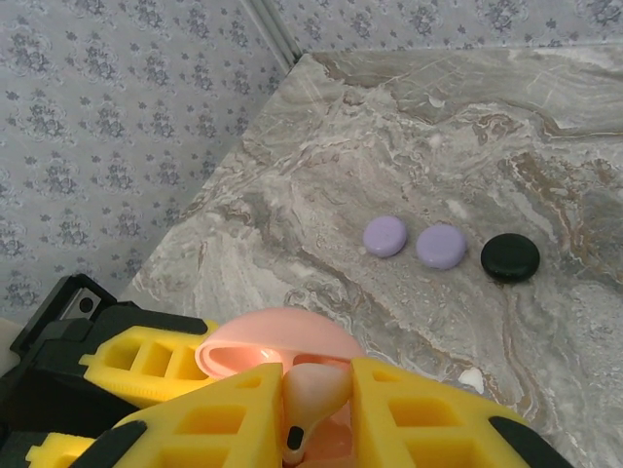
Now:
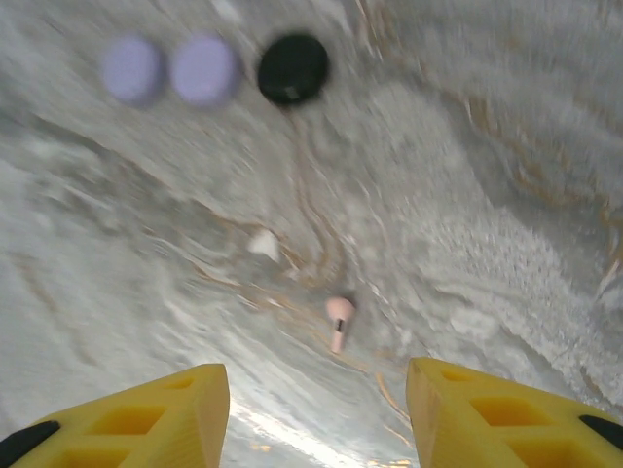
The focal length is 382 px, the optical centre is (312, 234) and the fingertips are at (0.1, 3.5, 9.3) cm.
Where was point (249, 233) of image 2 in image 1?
[460, 367]
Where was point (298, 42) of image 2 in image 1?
[518, 242]
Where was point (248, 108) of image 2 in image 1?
[468, 276]
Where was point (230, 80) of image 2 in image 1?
[457, 255]
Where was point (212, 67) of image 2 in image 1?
[445, 244]
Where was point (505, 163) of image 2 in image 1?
out of view
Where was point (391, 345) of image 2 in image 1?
out of view
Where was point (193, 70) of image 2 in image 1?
[433, 245]
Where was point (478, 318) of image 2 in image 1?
out of view
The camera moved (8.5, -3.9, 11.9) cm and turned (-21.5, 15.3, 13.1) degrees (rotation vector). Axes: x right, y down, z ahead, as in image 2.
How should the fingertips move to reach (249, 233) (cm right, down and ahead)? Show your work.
Same point in image 1: (460, 367)
Lens distortion: small
Corrected for the turn = (460, 367) rotated by (21.5, -15.3, -13.1) degrees = (355, 194)
Shift in x = 355 - 249 = 106 px
Pixels from centre = 355 - 312 = 43 px
Depth = (focal length * move right - pixels from centre * move ahead) / shift = (382 * 8.5 - 43 * 11.9) / 106 = (3247 - 511.7) / 106 = 2735.3 / 106 = 25.8 cm
Right of the camera = (x - centre x) * depth / focal length = (249 - 312) * 25.8 / 382 = -4.3 cm
Down from the camera = (y - centre y) * depth / focal length = (233 - 234) * 25.8 / 382 = -0.1 cm
Offset = (right, down, depth) - fingertips = (-4.3, -0.1, 25.8) - (0.1, 3.5, 9.3) = (-4.4, -3.6, 16.5) cm
Between the fingers? no
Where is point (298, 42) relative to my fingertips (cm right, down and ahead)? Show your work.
Same point in image 1: (518, 242)
Lens distortion: small
Corrected for the turn = (518, 242) rotated by (21.5, -15.3, -13.1) degrees = (392, 64)
Shift in x = 392 - 298 = 94 px
Pixels from centre = 392 - 312 = 80 px
Depth = (focal length * move right - pixels from centre * move ahead) / shift = (382 * 8.5 - 80 * 11.9) / 94 = (3247 - 952) / 94 = 2295 / 94 = 24.4 cm
Right of the camera = (x - centre x) * depth / focal length = (298 - 312) * 24.4 / 382 = -0.9 cm
Down from the camera = (y - centre y) * depth / focal length = (42 - 234) * 24.4 / 382 = -12.3 cm
Offset = (right, down, depth) - fingertips = (-0.9, -12.3, 24.4) - (0.1, 3.5, 9.3) = (-1.0, -15.8, 15.1) cm
Between the fingers? no
